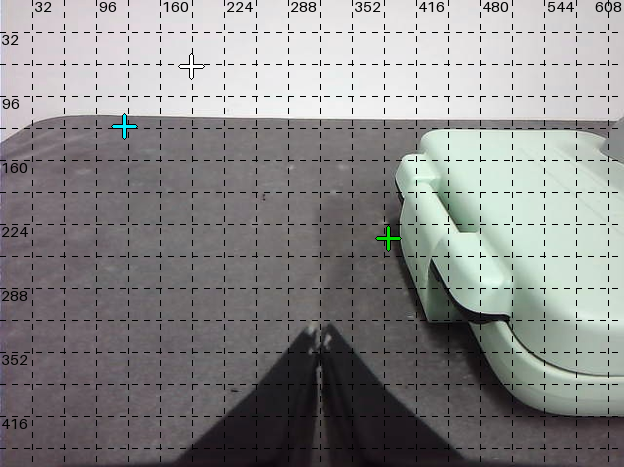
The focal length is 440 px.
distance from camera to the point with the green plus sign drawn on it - 40.2 centimetres.
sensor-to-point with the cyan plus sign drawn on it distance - 64.7 centimetres.
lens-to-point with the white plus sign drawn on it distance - 65.3 centimetres.
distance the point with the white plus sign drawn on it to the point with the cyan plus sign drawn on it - 13.1 centimetres.
